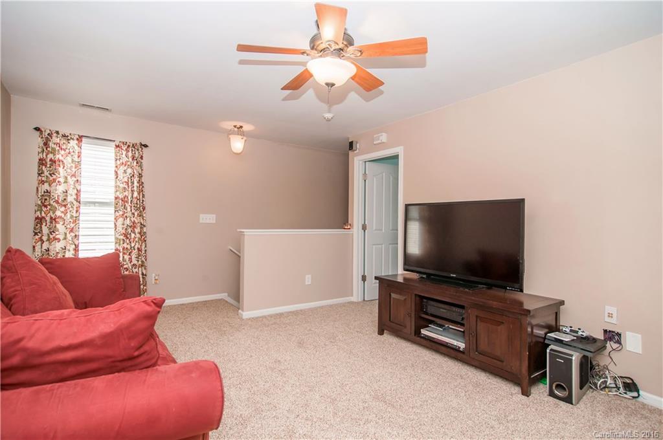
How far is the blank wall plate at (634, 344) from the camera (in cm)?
212.8
